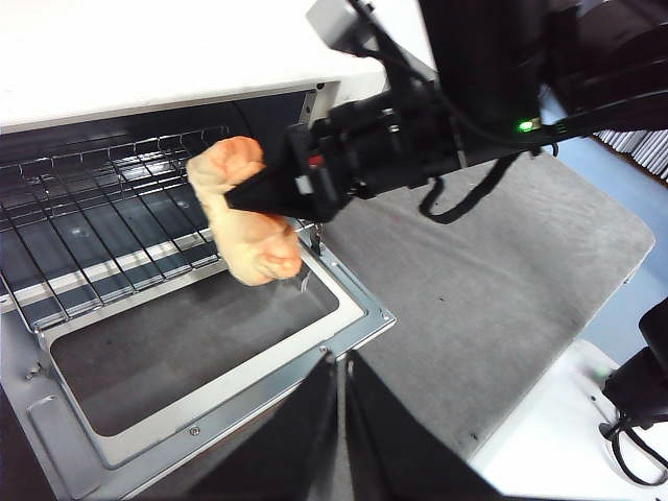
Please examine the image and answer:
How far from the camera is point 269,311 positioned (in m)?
0.466

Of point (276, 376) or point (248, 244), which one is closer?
point (248, 244)

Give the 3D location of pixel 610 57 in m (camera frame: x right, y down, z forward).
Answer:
(0.124, -0.090, 0.221)

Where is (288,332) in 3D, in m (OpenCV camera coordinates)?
(-0.051, 0.078, 0.455)

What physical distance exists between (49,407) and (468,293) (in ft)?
1.427

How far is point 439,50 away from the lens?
0.235m

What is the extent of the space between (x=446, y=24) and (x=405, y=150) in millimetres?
75

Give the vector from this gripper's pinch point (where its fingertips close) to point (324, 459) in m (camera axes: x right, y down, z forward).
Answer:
(-0.004, 0.010, -0.034)

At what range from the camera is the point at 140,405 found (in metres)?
0.367

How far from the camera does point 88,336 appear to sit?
39.5cm

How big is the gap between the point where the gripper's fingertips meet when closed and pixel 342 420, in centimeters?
24.9

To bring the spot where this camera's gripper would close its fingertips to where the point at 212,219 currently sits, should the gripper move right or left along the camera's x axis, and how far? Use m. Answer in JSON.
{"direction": "left", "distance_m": 0.094}

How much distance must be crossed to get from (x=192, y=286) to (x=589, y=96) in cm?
36.5

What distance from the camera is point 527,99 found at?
0.238 m

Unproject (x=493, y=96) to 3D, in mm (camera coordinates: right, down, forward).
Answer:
(76, -78, 239)

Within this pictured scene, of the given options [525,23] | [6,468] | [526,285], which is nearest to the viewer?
[525,23]

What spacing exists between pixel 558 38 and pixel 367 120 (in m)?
0.106

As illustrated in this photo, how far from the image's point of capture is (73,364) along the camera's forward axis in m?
0.375

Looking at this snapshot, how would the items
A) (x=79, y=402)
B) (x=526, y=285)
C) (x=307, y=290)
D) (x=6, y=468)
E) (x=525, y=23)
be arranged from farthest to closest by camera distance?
(x=526, y=285) → (x=307, y=290) → (x=79, y=402) → (x=6, y=468) → (x=525, y=23)

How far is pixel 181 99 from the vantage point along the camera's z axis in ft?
0.999

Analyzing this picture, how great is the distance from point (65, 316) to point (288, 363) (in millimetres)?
174

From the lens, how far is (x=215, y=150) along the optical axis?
0.322 metres

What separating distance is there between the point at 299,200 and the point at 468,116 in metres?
0.118

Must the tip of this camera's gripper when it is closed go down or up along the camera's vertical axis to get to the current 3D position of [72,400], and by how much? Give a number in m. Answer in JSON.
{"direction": "down", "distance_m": 0.069}

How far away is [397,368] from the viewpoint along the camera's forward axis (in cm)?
46.5

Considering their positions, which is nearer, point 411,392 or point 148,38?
point 148,38
